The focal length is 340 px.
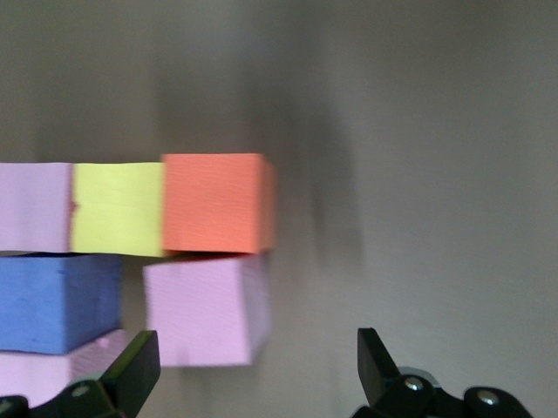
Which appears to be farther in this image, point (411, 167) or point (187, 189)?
point (411, 167)

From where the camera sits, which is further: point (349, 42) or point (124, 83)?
point (124, 83)

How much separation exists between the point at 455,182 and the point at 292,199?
0.118 metres

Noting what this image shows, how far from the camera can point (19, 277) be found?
21.7cm

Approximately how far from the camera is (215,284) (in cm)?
19.1

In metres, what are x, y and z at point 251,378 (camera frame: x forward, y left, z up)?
(0.255, 0.022, -0.128)

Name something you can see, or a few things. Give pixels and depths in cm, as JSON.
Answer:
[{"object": "pink block", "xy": [203, 307], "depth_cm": 19.1}, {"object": "orange block", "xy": [216, 203], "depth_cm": 20.3}, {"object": "yellow block", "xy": [117, 209], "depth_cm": 21.3}]

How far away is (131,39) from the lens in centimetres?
28.2

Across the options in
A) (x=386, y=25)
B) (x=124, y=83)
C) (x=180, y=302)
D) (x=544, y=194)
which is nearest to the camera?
(x=180, y=302)

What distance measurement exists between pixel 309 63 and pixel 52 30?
9.01 inches

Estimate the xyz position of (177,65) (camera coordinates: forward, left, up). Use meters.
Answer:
(0.274, 0.085, 0.118)

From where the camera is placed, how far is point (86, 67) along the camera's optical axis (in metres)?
0.286

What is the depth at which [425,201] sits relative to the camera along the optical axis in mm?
242

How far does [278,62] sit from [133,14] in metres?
0.134

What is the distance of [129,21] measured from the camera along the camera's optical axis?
0.283m

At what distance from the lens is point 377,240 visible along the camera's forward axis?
24.6 centimetres

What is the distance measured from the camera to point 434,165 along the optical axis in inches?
9.53

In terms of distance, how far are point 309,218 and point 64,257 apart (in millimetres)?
170
